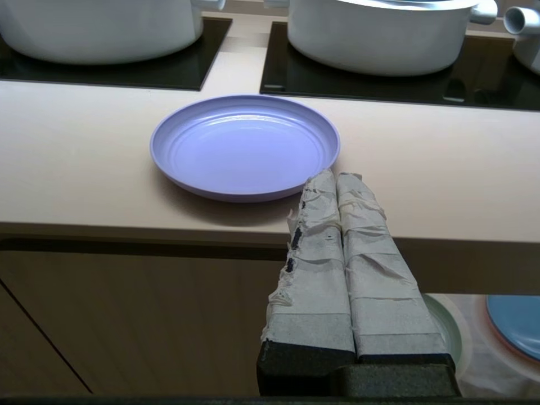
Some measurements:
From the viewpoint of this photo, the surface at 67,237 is 14.2 inches away.
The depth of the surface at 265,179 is 14.6 inches.
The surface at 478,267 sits 13.6 inches from the camera.
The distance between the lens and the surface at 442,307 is 27.4 inches.
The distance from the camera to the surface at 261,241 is 13.2 inches.
